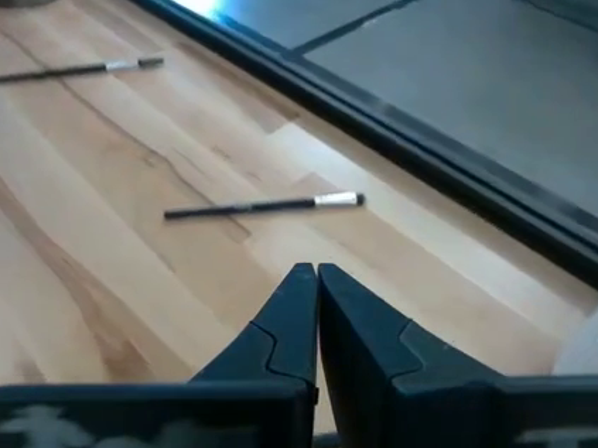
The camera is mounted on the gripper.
Which sits in front relative to the camera, pixel <477, 397> or pixel <273, 88>? Answer: pixel <477, 397>
What's the straight distance from pixel <238, 328> over to pixel <231, 89> (m)? Leave out the unit. Answer: 0.238
between pixel <178, 184> and pixel <231, 89> which is further from camera Answer: pixel <231, 89>
the depth at pixel <420, 163> (m)? Leave out the unit. Answer: 0.347
What is the distance between the camera and pixel <546, 272> (m)? Leave out the unit. Answer: 0.299
How far is pixel <477, 397> from pixel <546, 272> (m)? Leave out the unit. Answer: 0.293
Pixel <178, 184> and pixel <420, 163>: distance (m)? Leave out the unit. Answer: 0.180
